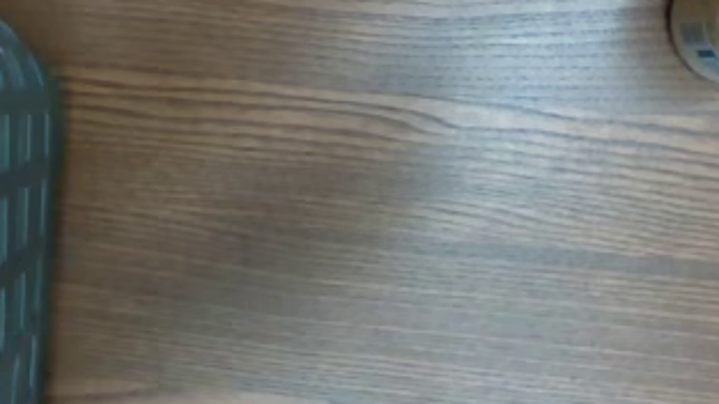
From this vantage point, how far off is the spot at [338, 191]? Report lengths in cm. Number only.
38.6

need distance the spot at [566, 299] to the spot at [338, 191]
Report lengths in cm. Number only.
13.1

Tell me how far into the scene the spot at [534, 97] sits, measured from the camera. Report lengths in cm. Number only.
37.4

Measure the spot at [338, 322] to the spot at [534, 97], straight line. Report lengths in cm. Number only.
15.4

Along the viewing direction, how far away is the spot at [334, 177]? Report lengths in cm. Number only.
38.5

Work out how far the spot at [187, 356] is from the camera's viewpoint. Report lengths in cm. Number only.
40.4

